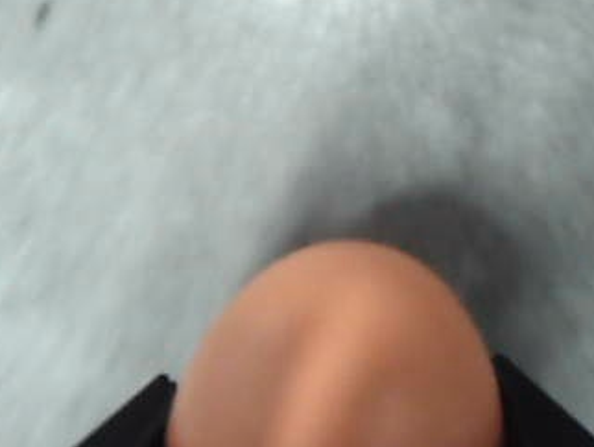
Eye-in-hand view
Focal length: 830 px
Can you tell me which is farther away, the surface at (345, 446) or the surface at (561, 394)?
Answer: the surface at (561, 394)
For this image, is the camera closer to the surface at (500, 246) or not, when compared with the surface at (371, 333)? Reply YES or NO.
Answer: NO
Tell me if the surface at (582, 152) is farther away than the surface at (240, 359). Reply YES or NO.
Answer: YES
